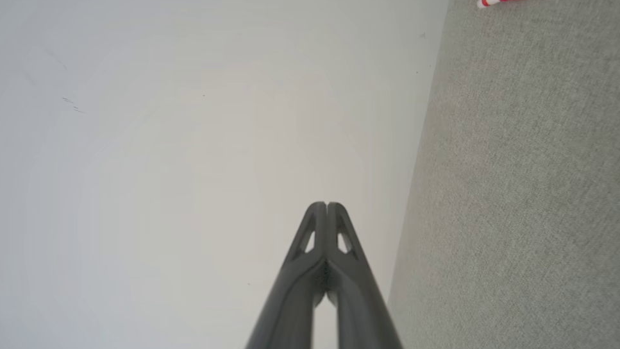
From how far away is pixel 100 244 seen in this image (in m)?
0.65

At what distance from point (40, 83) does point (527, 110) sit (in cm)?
65.9

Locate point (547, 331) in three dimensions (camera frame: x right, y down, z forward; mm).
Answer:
(128, 85, 166)

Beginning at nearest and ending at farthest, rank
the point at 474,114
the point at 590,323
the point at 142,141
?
the point at 590,323
the point at 474,114
the point at 142,141

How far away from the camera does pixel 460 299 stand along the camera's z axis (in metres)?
0.26

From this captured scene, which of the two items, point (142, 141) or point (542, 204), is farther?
point (142, 141)

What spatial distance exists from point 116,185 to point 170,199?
0.316 ft

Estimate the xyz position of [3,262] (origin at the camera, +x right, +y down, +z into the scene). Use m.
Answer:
(-0.636, 0.183, 0.666)

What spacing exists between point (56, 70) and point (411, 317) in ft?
2.09

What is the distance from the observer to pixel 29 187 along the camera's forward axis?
23.20 inches

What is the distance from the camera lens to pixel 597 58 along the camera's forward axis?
0.433 ft

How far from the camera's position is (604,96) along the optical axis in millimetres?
130

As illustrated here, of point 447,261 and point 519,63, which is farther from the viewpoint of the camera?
point 447,261

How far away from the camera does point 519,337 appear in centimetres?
18.9

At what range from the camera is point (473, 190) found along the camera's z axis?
0.793 ft

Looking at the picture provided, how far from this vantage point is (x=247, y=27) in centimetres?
50.0

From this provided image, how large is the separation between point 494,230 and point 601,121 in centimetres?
10.3

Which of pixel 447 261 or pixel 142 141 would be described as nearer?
pixel 447 261

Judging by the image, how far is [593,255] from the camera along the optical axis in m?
0.14

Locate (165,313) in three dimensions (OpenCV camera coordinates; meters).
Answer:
(-0.333, 0.322, 0.758)

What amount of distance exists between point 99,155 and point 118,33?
216 millimetres

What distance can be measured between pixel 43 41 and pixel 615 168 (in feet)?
2.21

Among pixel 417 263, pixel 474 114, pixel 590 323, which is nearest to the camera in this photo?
pixel 590 323
